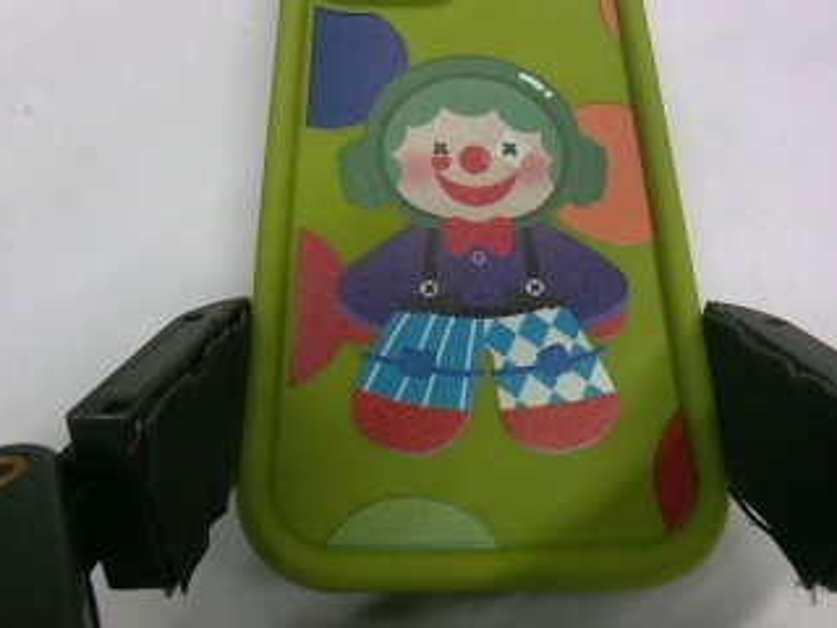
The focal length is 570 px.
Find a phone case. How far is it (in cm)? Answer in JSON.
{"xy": [479, 430], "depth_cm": 8.2}
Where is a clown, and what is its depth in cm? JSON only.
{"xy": [479, 283], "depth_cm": 8.9}
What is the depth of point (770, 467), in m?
0.07
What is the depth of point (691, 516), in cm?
8.0
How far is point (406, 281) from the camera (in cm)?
8.9
